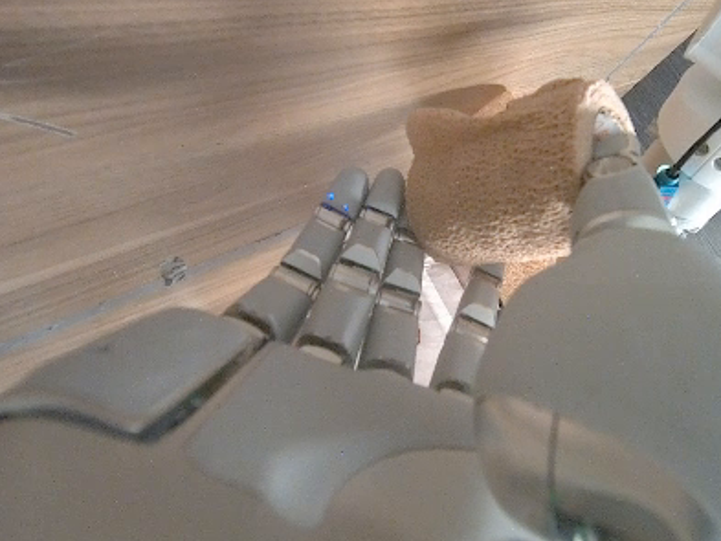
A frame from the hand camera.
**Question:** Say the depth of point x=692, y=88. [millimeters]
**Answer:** 175

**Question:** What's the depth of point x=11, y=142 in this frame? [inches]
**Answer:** 7.4

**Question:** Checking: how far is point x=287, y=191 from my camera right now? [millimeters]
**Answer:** 341

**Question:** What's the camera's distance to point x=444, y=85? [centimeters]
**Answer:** 32.2

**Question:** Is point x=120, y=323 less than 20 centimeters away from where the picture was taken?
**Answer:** no

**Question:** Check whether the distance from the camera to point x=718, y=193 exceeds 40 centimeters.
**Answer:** no

